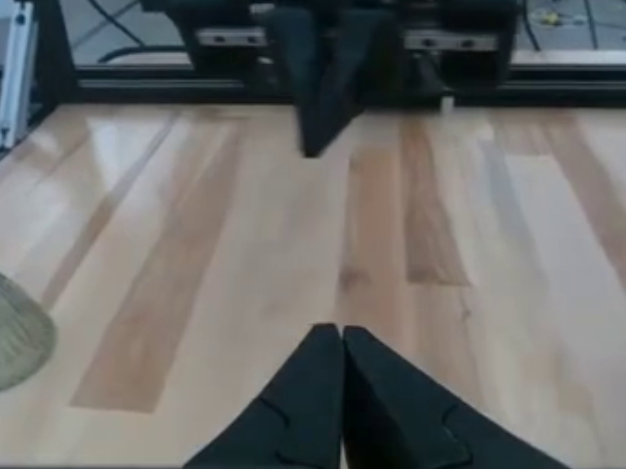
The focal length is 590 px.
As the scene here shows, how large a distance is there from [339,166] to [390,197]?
0.065 m

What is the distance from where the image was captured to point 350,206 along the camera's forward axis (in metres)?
0.455

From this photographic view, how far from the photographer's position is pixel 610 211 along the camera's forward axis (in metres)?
0.442

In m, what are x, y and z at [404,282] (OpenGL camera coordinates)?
(0.058, -0.031, -0.378)

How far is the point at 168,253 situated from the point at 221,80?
280 millimetres

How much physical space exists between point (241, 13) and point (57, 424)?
0.246 meters

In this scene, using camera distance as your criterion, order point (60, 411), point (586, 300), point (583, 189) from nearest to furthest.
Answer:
1. point (60, 411)
2. point (586, 300)
3. point (583, 189)

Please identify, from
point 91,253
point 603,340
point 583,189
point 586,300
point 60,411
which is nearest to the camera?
point 60,411

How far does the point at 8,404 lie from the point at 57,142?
32.6cm

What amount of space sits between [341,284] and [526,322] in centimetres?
11.2

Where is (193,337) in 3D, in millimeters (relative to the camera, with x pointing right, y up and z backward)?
(-69, -59, -338)

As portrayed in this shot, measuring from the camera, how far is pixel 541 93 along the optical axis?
603mm

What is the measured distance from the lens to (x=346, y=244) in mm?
413

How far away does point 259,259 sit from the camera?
0.400 metres

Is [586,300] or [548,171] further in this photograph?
[548,171]

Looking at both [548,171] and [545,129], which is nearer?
[548,171]

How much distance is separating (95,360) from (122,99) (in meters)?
0.387

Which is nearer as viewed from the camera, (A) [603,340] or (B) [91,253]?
(A) [603,340]

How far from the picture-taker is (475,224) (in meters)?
0.431

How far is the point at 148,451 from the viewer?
274 millimetres

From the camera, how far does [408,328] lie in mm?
343

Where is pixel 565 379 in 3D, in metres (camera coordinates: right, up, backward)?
(0.131, -0.075, -0.311)

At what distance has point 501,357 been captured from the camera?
32.3 cm
